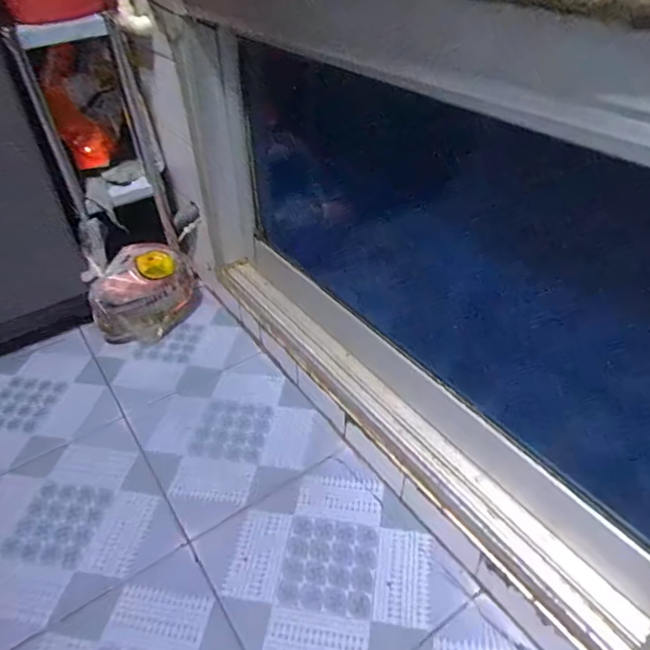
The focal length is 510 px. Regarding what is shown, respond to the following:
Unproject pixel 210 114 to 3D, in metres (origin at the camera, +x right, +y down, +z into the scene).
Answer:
(-0.209, -0.386, 0.935)

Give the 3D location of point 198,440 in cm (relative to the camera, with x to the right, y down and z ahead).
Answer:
(-22.3, 20.5, 90.2)

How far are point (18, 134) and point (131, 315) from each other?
2.564 feet

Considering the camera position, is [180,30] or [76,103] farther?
[76,103]

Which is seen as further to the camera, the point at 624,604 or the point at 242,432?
the point at 242,432

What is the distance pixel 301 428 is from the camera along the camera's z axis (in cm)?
91.0

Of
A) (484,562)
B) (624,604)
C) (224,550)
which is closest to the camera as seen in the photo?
(624,604)

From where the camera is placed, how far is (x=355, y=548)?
743mm

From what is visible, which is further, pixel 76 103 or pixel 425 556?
pixel 76 103

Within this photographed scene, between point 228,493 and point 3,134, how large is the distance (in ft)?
4.24

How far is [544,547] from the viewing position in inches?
24.48

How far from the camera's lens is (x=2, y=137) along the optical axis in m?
1.46

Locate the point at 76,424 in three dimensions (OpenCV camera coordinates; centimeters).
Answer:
(-46.6, 18.6, 95.5)

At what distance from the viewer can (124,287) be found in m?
1.05

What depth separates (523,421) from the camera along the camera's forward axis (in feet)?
2.21

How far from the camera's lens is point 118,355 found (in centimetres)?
107.9

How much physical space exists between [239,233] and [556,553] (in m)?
0.81

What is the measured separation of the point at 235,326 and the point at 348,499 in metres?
0.49

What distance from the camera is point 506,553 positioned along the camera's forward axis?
0.64m

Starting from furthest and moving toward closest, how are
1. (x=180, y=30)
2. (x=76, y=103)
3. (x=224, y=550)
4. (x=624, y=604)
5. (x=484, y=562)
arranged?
(x=76, y=103) > (x=180, y=30) > (x=224, y=550) > (x=484, y=562) > (x=624, y=604)

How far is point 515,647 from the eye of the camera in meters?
0.64

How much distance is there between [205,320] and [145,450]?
14.07 inches

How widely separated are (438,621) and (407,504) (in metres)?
0.17
